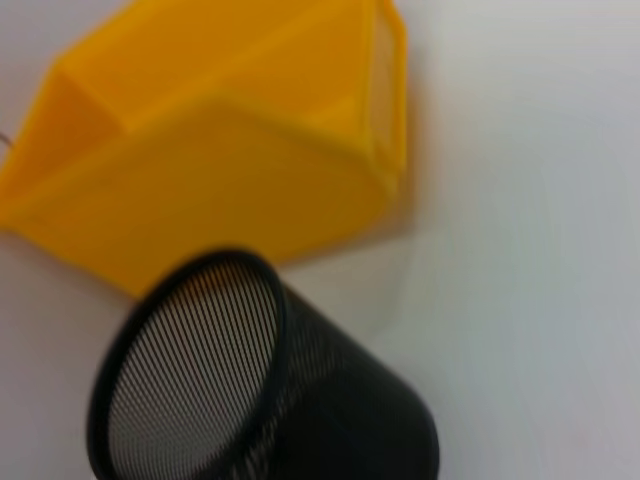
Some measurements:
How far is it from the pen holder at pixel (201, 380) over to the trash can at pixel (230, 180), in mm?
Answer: 100 millimetres
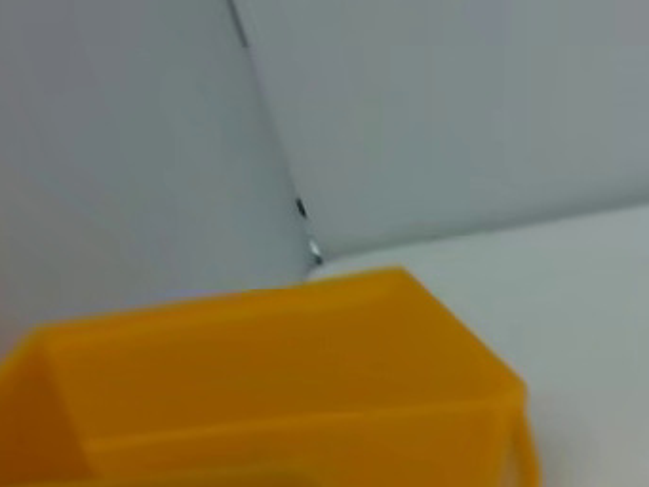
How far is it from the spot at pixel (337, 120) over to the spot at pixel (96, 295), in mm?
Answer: 273 millimetres
